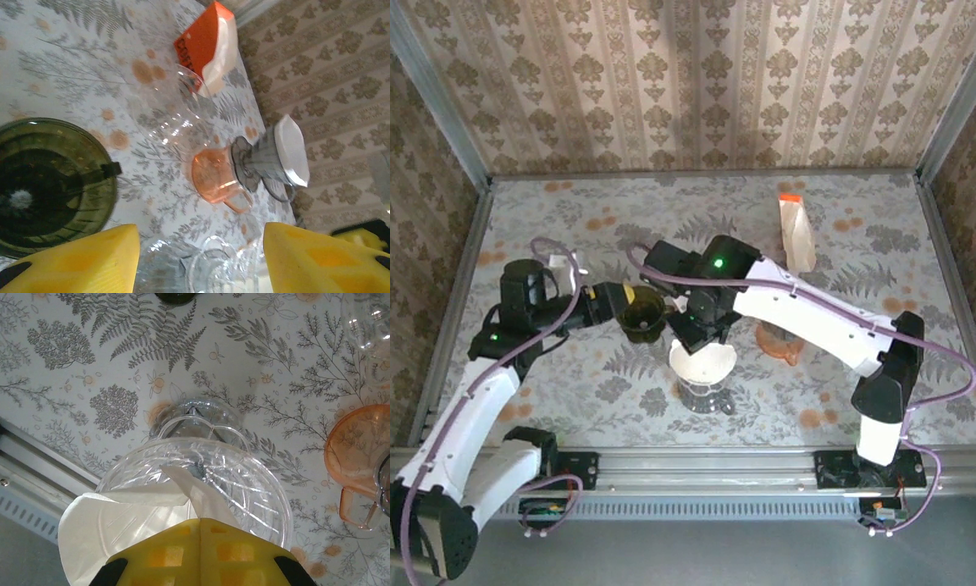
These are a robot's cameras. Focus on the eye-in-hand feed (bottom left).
Subtracting the depth of the spot at pixel (154, 545) from that of the spot at pixel (25, 541) gives 0.268 meters.
The photo places the spot at pixel (304, 443) at a depth of 0.284 meters.
The spot at pixel (217, 390) sits 0.270 meters from the camera.
In camera coordinates, the spot at pixel (315, 474) has a depth of 0.296 meters.
Judging by eye, the spot at pixel (75, 420) is 0.285 meters from the camera.
The spot at pixel (187, 352) is at a depth of 0.260 meters.
